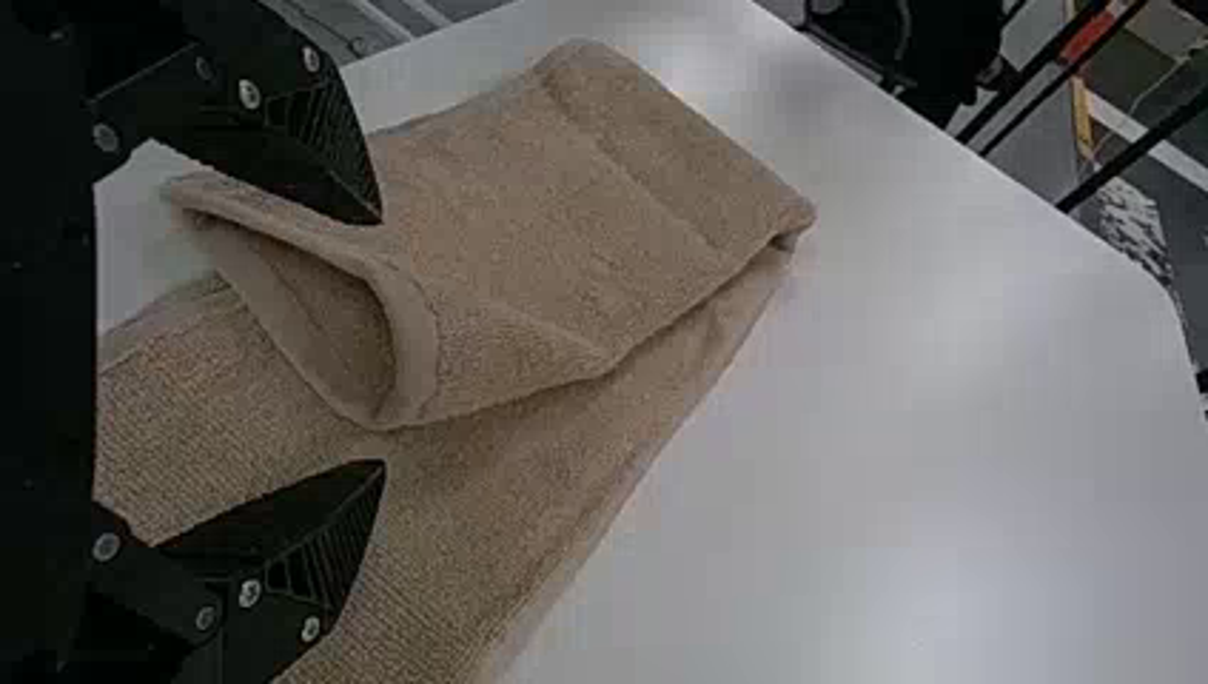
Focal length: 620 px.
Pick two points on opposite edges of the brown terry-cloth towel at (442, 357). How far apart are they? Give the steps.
True size ≈ 21.3 cm
Endpoints: (203, 177), (625, 494)
Size in the image = √((625 − 203)² + (494 − 177)²) = 528 px
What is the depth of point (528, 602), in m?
0.20
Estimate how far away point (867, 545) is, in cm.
27.6
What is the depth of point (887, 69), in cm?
178.9
